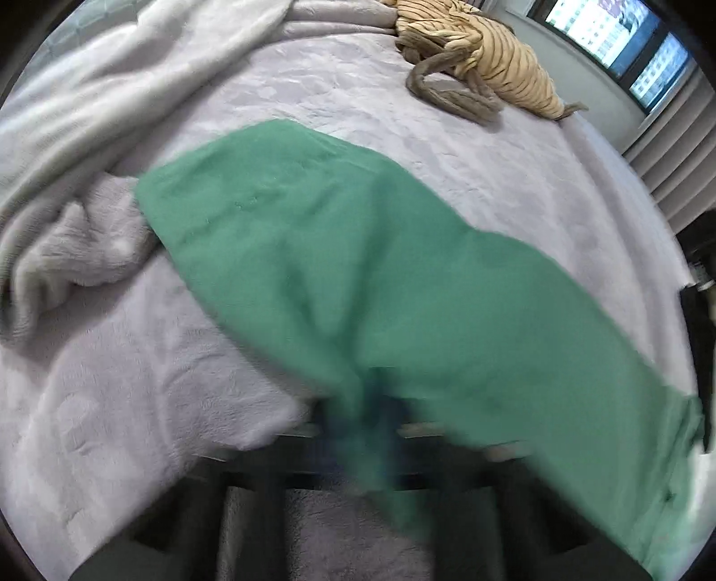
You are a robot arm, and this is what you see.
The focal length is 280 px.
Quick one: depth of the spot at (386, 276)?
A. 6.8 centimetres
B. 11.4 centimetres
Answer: B
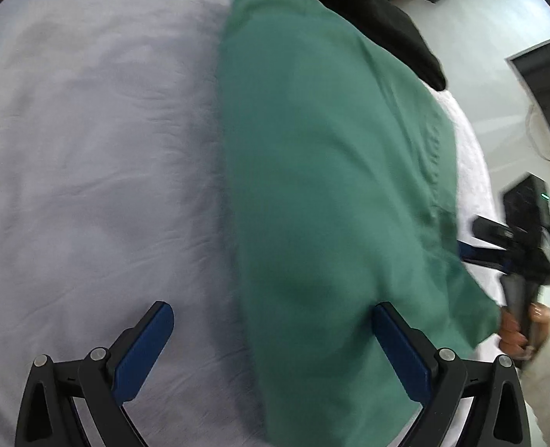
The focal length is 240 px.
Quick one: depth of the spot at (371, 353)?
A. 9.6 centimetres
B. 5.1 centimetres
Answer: A
